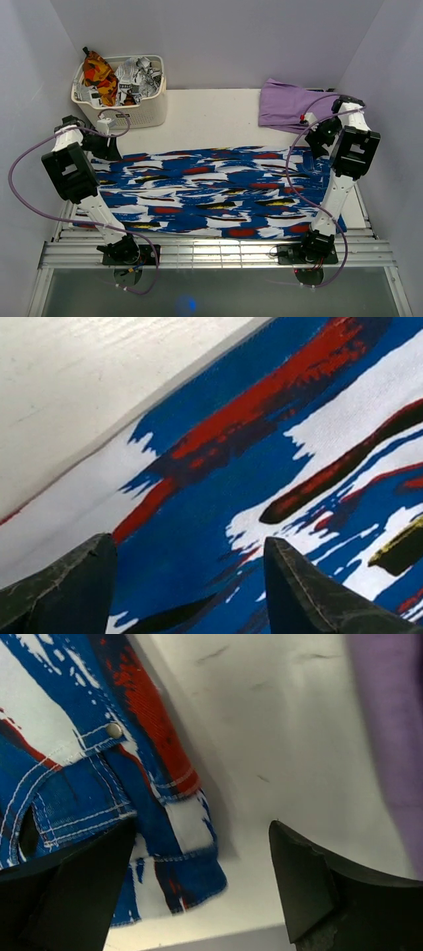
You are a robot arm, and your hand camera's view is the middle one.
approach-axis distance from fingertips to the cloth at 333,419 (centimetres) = 7
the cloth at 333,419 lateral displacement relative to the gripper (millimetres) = right by 59
